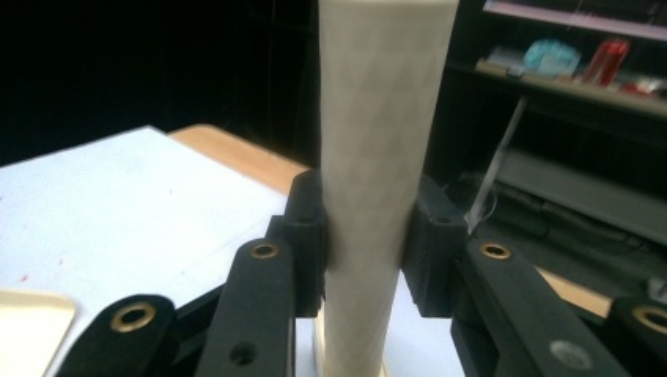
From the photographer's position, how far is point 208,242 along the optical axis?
32.1 centimetres

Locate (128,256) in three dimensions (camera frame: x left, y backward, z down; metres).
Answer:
(0.177, -0.293, 0.059)

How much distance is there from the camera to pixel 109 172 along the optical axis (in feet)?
1.30

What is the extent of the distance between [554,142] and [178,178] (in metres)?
1.40

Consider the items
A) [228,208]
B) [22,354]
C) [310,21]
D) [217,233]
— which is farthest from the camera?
[310,21]

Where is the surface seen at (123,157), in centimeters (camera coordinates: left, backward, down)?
(26.3, -42.7, -3.8)

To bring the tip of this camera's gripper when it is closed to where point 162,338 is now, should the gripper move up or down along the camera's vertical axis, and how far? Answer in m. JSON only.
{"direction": "down", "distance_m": 0.017}

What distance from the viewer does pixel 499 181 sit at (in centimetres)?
150.0

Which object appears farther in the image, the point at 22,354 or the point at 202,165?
the point at 202,165

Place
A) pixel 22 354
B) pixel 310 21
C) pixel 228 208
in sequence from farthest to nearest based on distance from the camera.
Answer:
pixel 310 21, pixel 228 208, pixel 22 354

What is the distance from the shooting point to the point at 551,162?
1356mm

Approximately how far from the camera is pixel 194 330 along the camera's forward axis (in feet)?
0.22

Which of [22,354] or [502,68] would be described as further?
[502,68]

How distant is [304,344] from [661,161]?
1.48 m

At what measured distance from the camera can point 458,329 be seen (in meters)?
0.07

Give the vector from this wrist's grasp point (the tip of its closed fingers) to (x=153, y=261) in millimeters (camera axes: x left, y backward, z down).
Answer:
(163, -180, 57)

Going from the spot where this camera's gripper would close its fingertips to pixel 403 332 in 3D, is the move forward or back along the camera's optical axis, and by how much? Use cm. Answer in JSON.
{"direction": "forward", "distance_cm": 15.1}

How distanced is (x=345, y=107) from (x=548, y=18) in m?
1.48

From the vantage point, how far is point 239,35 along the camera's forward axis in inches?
53.83

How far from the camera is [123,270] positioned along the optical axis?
11.01 inches

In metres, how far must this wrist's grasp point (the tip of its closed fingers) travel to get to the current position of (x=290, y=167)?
0.39

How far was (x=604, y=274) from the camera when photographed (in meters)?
1.41

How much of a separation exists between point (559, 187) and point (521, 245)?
29.8 centimetres

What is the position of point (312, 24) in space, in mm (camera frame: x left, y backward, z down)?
(72, -1197, -576)

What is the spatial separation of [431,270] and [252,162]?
435 millimetres

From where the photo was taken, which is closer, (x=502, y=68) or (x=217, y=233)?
(x=217, y=233)

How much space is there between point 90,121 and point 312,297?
1.34 metres
